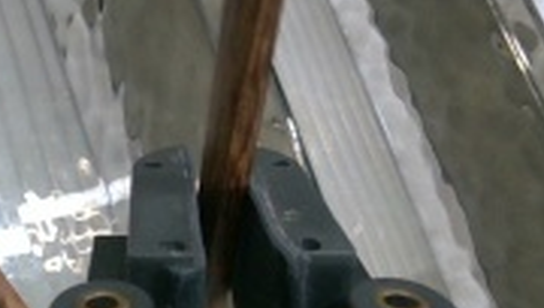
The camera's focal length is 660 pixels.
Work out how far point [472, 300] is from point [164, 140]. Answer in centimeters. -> It's about 19.5 cm.
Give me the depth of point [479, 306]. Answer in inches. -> It's roughly 12.9 in from the lens.
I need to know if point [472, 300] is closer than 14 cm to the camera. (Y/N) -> N
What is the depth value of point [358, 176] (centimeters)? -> Point [358, 176] sits about 31.7 cm away.
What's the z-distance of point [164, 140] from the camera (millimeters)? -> It's about 199 mm away.
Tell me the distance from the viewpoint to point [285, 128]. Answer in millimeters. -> 180 mm or so.
